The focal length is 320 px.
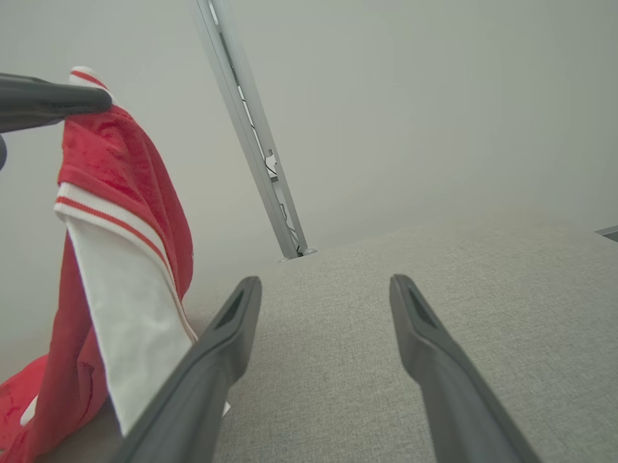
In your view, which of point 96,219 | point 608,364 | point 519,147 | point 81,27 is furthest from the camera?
point 519,147

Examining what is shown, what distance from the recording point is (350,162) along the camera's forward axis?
0.720m

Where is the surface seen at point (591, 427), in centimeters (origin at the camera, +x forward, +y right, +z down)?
(16.6, 16.0, 11.2)

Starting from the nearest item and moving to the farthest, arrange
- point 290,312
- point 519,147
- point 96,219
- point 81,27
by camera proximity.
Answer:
point 96,219 → point 290,312 → point 81,27 → point 519,147

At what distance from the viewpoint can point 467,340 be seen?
24.5cm

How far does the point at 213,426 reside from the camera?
0.067m

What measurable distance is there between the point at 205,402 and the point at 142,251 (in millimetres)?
104

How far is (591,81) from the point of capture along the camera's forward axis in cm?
64.3

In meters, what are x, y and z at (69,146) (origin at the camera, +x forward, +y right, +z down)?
(0.144, -0.109, -0.038)

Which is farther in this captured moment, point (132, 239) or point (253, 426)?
point (253, 426)

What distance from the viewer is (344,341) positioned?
28.2cm

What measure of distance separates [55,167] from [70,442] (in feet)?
2.071

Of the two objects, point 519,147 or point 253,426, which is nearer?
point 253,426

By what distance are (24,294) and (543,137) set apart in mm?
1317

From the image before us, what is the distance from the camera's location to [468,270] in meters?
0.331

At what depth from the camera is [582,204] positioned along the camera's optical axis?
2.482 ft

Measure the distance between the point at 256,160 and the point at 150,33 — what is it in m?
0.311

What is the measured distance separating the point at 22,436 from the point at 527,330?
1.445 ft

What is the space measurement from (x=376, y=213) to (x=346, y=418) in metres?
0.595

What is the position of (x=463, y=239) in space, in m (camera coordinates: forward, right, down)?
(0.400, 0.199, 0.011)

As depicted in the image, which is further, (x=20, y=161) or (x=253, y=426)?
(x=20, y=161)

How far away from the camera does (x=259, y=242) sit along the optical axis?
2.565 feet

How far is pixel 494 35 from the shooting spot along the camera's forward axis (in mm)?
614
